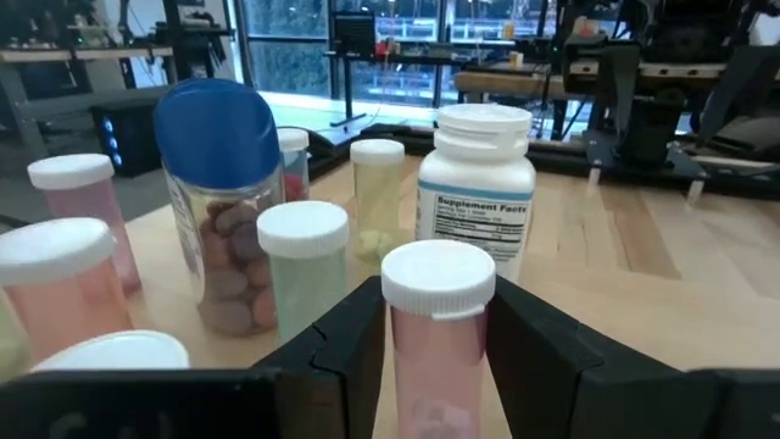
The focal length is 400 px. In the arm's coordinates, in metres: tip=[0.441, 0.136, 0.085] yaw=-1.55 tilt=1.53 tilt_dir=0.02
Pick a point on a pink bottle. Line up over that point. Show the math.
Pink bottle: pixel (436, 329)
Going straight down, the gripper lands at: (430, 292)
Gap right in the image ≈ 0.000 m
Gap up in the image ≈ -0.024 m
Image right, in the arm's axes = (cos(yaw), sin(yaw)) = (cos(-1.55), sin(-1.55)) = (0.021, -1.000)
Image up, in the arm's axes = (-sin(yaw), cos(yaw)) = (1.000, 0.021)
Move = gap right * image right + gap up * image up = 0.000 * (0.021, -1.000) + (-0.024) * (1.000, 0.021) = (-0.024, -0.001) m
New position = tip + move = (0.441, 0.136) + (-0.024, -0.001) = (0.417, 0.135) m
Length of the move = sqrt((-0.024)^2 + (-0.001)^2) = 0.024 m
Lined up to begin with (within 0.02 m)? 0.024 >= 0.02, so no
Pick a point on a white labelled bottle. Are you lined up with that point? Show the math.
White labelled bottle: pixel (475, 183)
Going straight down, the gripper lands at: (430, 292)
Gap right in the image ≈ 0.022 m
Gap up in the image ≈ 0.060 m
Image right, in the arm's axes = (cos(yaw), sin(yaw)) = (cos(-1.55), sin(-1.55)) = (0.021, -1.000)
Image up, in the arm's axes = (-sin(yaw), cos(yaw)) = (1.000, 0.021)
Move = gap right * image right + gap up * image up = 0.022 * (0.021, -1.000) + 0.060 * (1.000, 0.021) = (0.060, -0.021) m
New position = tip + move = (0.441, 0.136) + (0.060, -0.021) = (0.501, 0.115) m
Length of the move = sqrt(0.060^2 + (-0.021)^2) = 0.064 m
Lined up (within 0.02 m)? 0.064 >= 0.02, so no
